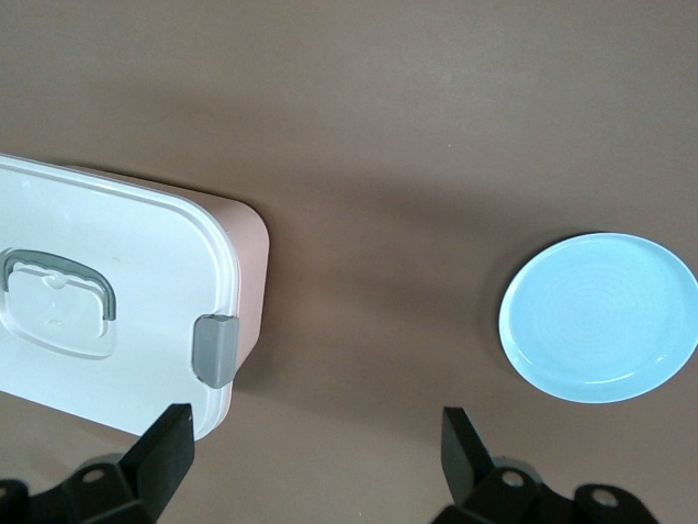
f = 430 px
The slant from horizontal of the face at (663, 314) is 10 degrees.
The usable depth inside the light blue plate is 1.2 cm.
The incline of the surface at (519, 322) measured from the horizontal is 11 degrees.
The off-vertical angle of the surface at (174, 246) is 89 degrees.
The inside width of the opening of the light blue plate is 17.5 cm.
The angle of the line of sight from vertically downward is 21 degrees.
